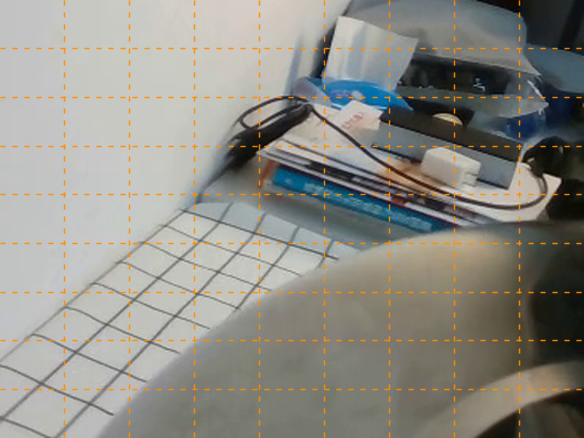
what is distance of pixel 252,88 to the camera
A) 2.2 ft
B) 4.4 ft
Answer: B
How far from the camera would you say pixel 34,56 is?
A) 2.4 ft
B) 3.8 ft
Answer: A
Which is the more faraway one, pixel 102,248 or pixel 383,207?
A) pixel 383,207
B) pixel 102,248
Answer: A
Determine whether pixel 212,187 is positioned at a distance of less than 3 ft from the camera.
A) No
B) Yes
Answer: A
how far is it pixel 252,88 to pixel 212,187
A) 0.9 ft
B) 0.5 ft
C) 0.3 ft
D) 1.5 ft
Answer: B
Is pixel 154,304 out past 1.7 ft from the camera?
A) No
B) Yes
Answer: B
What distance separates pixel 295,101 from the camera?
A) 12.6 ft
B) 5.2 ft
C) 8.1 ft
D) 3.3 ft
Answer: B
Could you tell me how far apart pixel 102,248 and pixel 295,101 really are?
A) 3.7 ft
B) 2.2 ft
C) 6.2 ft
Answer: B
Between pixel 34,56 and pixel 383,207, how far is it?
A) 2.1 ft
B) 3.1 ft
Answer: A
